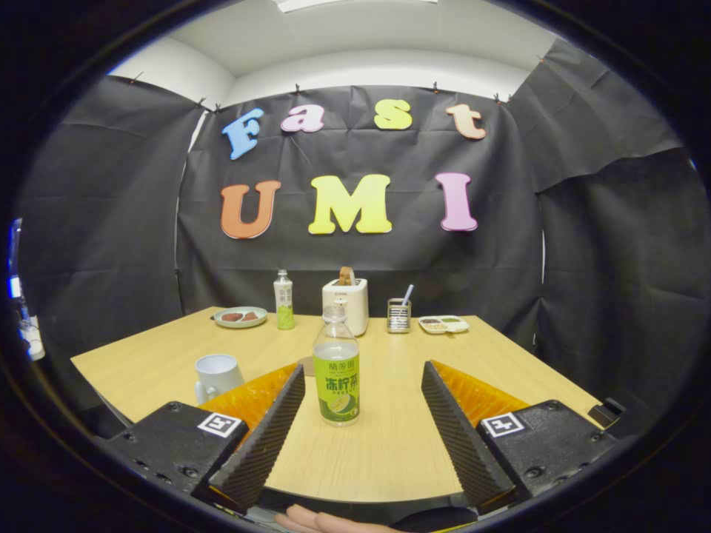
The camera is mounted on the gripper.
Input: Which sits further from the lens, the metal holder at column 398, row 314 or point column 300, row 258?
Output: point column 300, row 258
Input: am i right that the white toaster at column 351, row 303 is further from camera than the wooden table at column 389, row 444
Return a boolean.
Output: true
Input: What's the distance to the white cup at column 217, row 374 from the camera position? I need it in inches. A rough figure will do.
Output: 11
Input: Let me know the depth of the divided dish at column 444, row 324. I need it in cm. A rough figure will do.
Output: 72
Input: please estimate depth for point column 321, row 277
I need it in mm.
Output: 965
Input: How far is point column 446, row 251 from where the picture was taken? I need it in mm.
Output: 927
